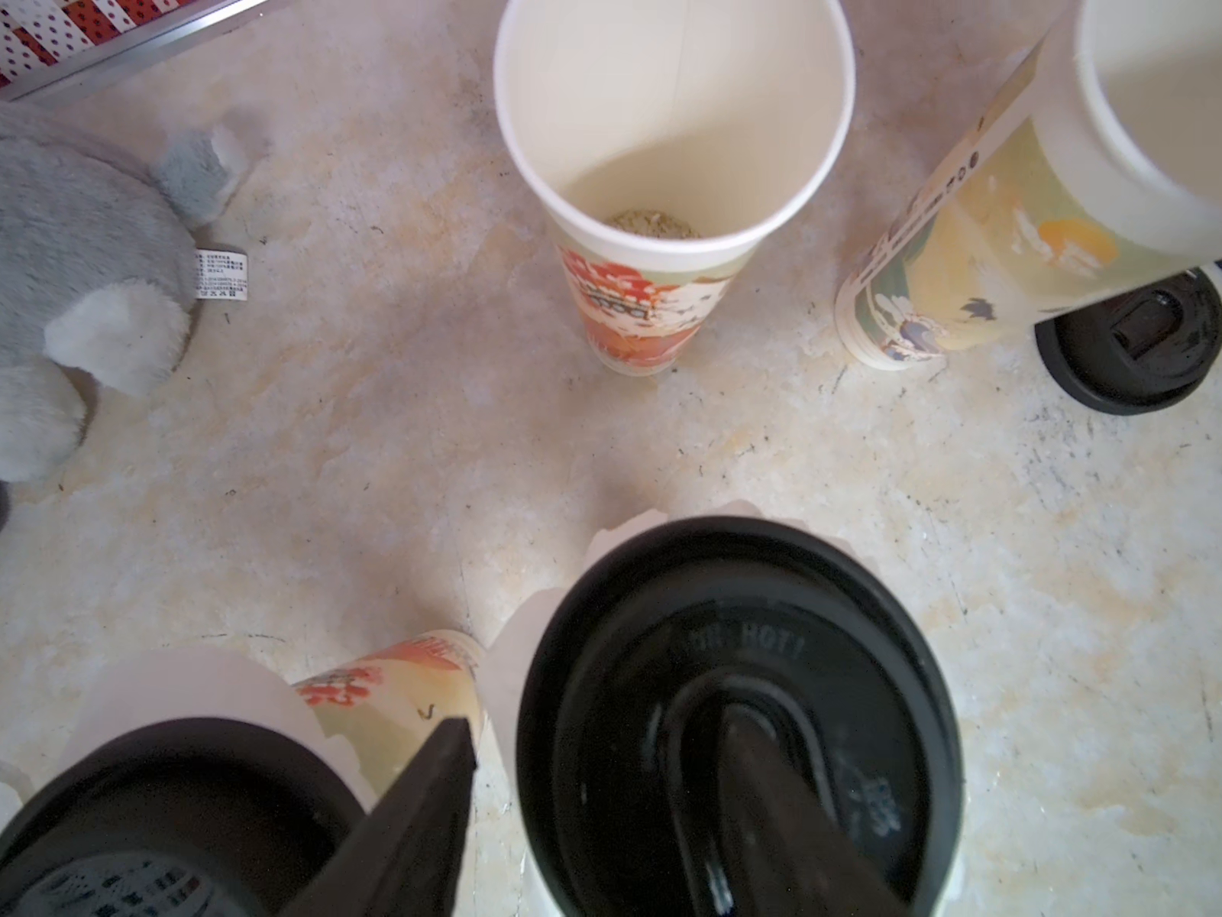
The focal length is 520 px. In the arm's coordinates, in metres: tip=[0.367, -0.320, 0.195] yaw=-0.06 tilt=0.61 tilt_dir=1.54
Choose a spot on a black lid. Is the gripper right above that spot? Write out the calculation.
Black lid: pixel (723, 616)
Going straight down, the gripper lands at: (591, 745)
Gap right in the picture ≈ 0.025 m
Gap up in the picture ≈ 0.023 m
Picture right, in the arm's axes = (cos(yaw), sin(yaw)) = (cos(-0.06), sin(-0.06)) = (0.998, -0.060)
Picture up, in the arm's axes = (-sin(yaw), cos(yaw)) = (0.060, 0.998)
Move = gap right · picture right + gap up · picture up = 0.025 · (0.998, -0.060) + 0.023 · (0.060, 0.998) = (0.026, 0.021) m
Goal = tip + move = (0.367, -0.320) + (0.026, 0.021) = (0.393, -0.299) m
Distance to move = √(0.026² + 0.021²) = 0.033 m
Lined up (within 0.02 m)? 0.033 ≥ 0.02, so no
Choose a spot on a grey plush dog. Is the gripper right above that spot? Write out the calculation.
Grey plush dog: pixel (21, 240)
Going straight down, the gripper lands at: (591, 745)
Gap right in the picture ≈ -0.245 m
Gap up in the picture ≈ 0.153 m
Picture right, in the arm's axes = (cos(yaw), sin(yaw)) = (cos(-0.06), sin(-0.06)) = (0.998, -0.060)
Picture up, in the arm's axes = (-sin(yaw), cos(yaw)) = (0.060, 0.998)
Move = gap right · picture right + gap up · picture up = -0.245 · (0.998, -0.060) + 0.153 · (0.060, 0.998) = (-0.235, 0.167) m
Goal = tip + move = (0.367, -0.320) + (-0.235, 0.167) = (0.132, -0.153) m
Distance to move = √((-0.235)² + 0.167²) = 0.288 m
Lined up (within 0.02 m)? 0.288 ≥ 0.02, so no
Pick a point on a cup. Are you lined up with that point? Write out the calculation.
Cup: pixel (1130, 163)
Going straight down, the gripper lands at: (591, 745)
Gap right in the picture ≈ 0.128 m
Gap up in the picture ≈ 0.117 m
Picture right, in the arm's axes = (cos(yaw), sin(yaw)) = (cos(-0.06), sin(-0.06)) = (0.998, -0.060)
Picture up, in the arm's axes = (-sin(yaw), cos(yaw)) = (0.060, 0.998)
Move = gap right · picture right + gap up · picture up = 0.128 · (0.998, -0.060) + 0.117 · (0.060, 0.998) = (0.135, 0.109) m
Goal = tip + move = (0.367, -0.320) + (0.135, 0.109) = (0.502, -0.211) m
Distance to move = √(0.135² + 0.109²) = 0.174 m
Lined up (within 0.02 m)? 0.174 ≥ 0.02, so no
